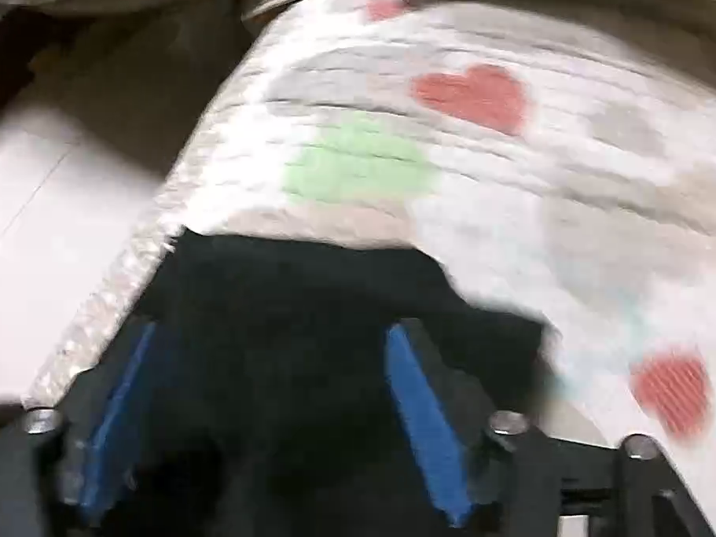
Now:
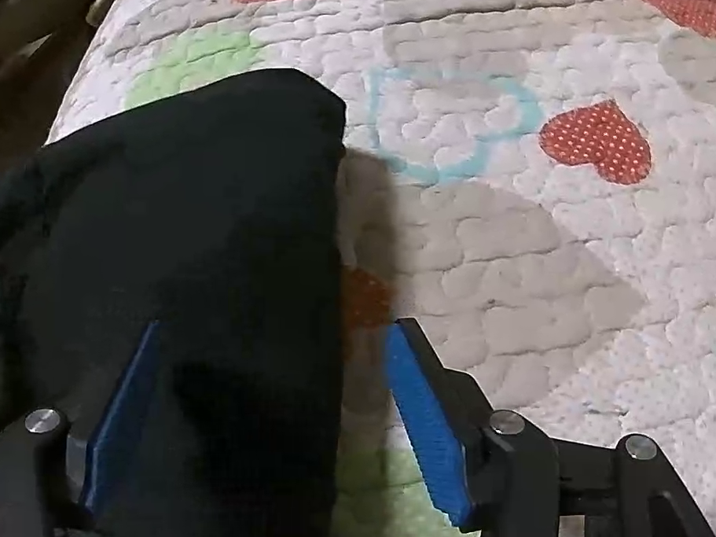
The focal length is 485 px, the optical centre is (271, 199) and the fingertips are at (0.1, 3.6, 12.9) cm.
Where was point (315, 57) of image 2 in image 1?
[478, 208]
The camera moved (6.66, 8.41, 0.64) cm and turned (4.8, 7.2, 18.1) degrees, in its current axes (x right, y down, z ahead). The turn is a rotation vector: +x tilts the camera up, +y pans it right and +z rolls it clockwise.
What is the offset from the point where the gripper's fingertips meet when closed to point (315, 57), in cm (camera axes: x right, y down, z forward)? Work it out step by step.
In image 1: (478, 208)
Lens distortion: small
Without the rotation = (478, 208) rotated by (-4.8, -7.2, -18.1) degrees = (409, 194)
Shift in y = 194 - 57 = 137 px
Pixels from centre = 194 - 199 = -5 px
Depth = (focal length * move down - pixels from centre * move ahead) / shift = (485 * 8.41 - (-5) * 0.64) / 137 = (4078.85 - (-3.2)) / 137 = 4082.05 / 137 = 29.8 cm
Right of the camera ≈ 2.8 cm
Down from the camera ≈ -9.1 cm
From the fingertips = (right, down, depth) - fingertips = (2.8, -9.1, 29.8) - (0.1, 3.6, 12.9) = (2.7, -12.7, 16.9) cm
Would the fingertips close on that exact spot? no
